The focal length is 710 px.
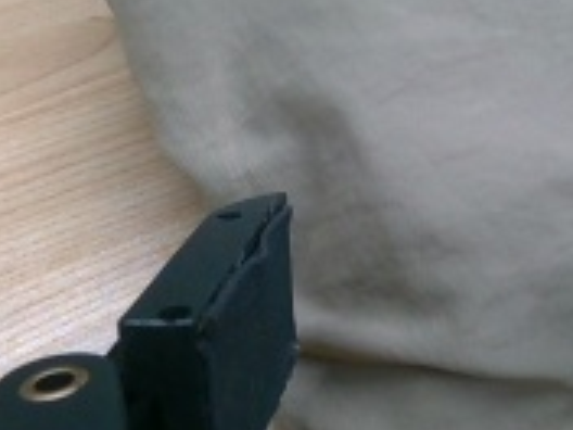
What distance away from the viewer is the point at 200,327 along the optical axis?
0.07 meters

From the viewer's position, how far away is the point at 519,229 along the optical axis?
0.11 meters

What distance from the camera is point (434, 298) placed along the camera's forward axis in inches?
4.14

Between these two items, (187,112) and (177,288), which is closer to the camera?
(177,288)

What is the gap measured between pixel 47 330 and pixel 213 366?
8.3 cm

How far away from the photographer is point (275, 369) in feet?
0.29

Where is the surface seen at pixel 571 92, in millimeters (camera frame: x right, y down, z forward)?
(51, -22, 119)

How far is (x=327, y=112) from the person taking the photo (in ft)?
0.38

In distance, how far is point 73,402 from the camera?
6.8cm

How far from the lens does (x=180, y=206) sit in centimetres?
16.2

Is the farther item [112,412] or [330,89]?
[330,89]

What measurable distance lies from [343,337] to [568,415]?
36 mm

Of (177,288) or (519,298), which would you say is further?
(519,298)

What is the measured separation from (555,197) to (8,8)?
152 mm

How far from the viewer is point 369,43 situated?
0.385 feet

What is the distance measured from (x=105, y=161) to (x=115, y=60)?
33 mm

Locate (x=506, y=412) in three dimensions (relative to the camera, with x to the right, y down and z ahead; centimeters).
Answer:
(3.3, 3.0, 10.3)

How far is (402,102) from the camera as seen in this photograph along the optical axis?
0.373 feet

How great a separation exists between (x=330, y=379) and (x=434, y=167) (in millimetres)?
38

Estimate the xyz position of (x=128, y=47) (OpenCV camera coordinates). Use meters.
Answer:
(-0.024, -0.027, 0.118)

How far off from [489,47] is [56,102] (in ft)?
0.35
